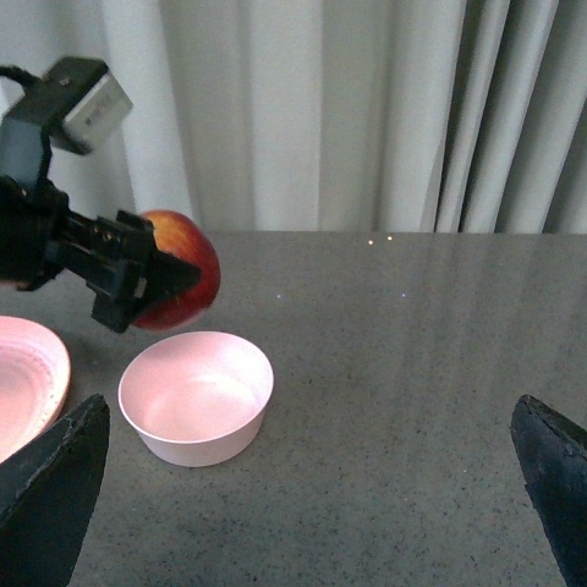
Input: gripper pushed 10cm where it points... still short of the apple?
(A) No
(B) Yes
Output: B
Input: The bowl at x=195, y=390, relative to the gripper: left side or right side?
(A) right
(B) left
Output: B
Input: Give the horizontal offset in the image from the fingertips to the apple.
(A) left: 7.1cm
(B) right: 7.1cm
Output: A
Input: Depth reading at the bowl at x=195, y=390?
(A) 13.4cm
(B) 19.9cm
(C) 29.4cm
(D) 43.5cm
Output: D
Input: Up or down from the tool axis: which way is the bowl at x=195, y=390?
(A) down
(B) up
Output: A
